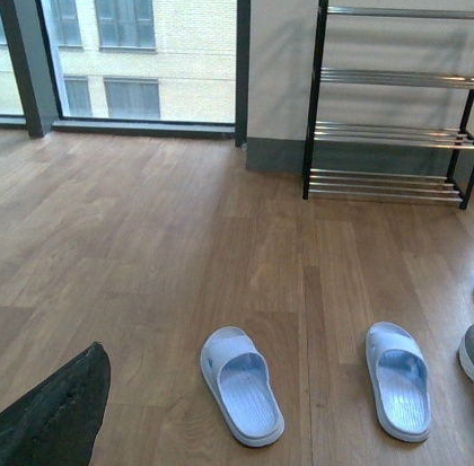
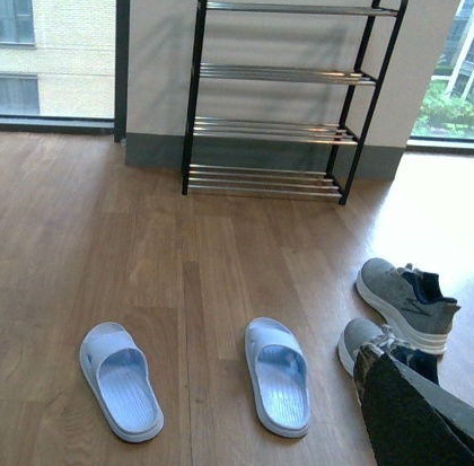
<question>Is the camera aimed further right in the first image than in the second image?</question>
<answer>no</answer>
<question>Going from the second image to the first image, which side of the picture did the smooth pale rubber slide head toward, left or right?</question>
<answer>right</answer>
